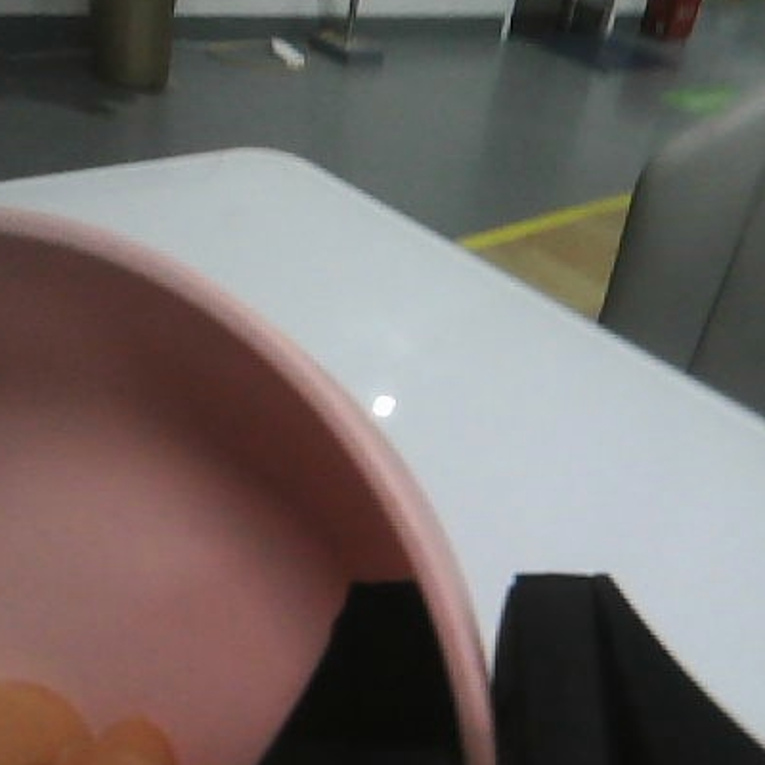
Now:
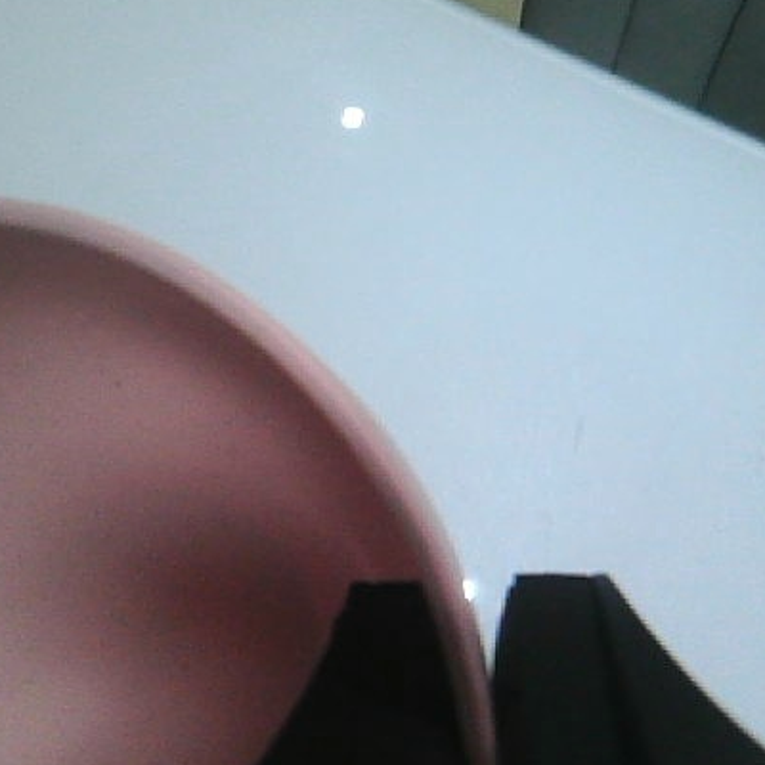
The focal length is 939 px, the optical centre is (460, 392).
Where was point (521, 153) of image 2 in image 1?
[645, 461]
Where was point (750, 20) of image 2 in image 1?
out of view
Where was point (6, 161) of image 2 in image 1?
hidden
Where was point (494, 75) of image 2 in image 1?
[610, 379]
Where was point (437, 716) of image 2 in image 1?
on the gripper
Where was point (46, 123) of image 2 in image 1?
hidden
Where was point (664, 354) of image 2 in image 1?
out of view
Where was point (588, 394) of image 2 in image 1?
hidden
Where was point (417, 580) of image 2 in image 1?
on the gripper
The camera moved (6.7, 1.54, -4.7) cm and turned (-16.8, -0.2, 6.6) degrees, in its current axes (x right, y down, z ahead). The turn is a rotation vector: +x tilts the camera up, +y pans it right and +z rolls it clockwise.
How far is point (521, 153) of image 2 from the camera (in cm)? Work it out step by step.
Match in image 1: (645, 461)
Lens distortion: small
Corrected for the turn = (645, 461) rotated by (16.8, 0.2, -6.6) degrees = (644, 160)
Shift in x = 644 - 521 = 123 px
Pixels from centre = 644 - 460 = 184 px
Depth = (focal length * move right - pixels from centre * move ahead) / shift = (939 * 6.7 - 184 * (-4.7)) / 123 = (6291.3 - (-864.8)) / 123 = 7156.1 / 123 = 58.2 cm
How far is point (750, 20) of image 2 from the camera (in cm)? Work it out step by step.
Match in image 1: out of view, so can't triangulate
Depth ~ 104.0 cm
